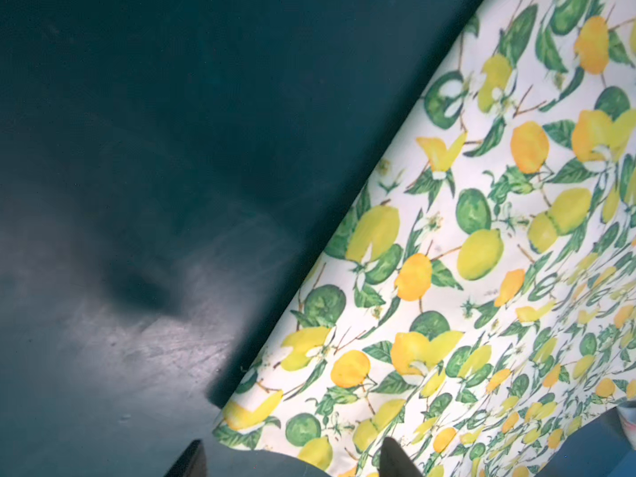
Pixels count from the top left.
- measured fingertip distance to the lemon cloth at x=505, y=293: 14.9 centimeters.
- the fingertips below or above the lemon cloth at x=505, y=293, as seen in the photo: Below.
